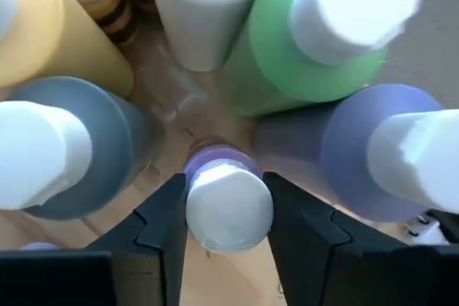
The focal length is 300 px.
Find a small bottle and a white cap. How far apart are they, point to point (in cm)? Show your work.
Small bottle: at (327, 19), depth ≈ 7.9 cm
White cap: at (24, 140), depth ≈ 7.3 cm
Difference in the image plane ≈ 8.3 cm
Depth difference = 7.9 − 7.3 = 0.6 cm
Total distance = √(difference in the image plane² + depth difference²) = √(8.3² + 0.6²) = 8.3 cm
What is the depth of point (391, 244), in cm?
6.0
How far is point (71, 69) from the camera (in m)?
0.12
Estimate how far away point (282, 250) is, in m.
0.09
